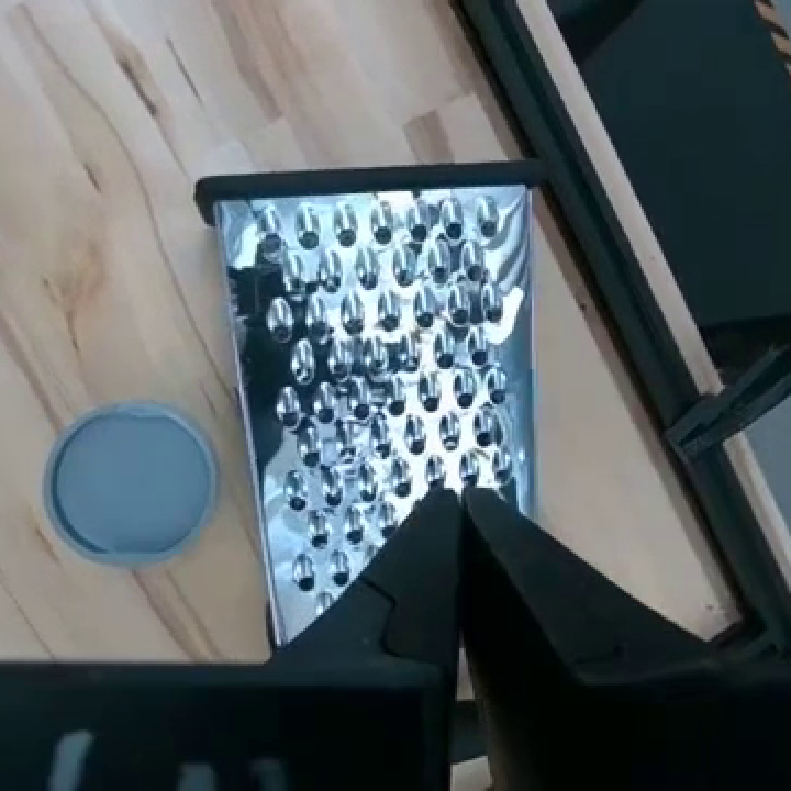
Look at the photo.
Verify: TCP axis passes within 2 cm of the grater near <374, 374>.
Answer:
No
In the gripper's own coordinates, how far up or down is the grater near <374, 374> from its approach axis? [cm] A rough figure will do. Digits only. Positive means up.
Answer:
-3
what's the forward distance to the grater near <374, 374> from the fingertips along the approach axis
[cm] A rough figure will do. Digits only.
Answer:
15
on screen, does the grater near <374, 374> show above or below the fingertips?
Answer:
Above
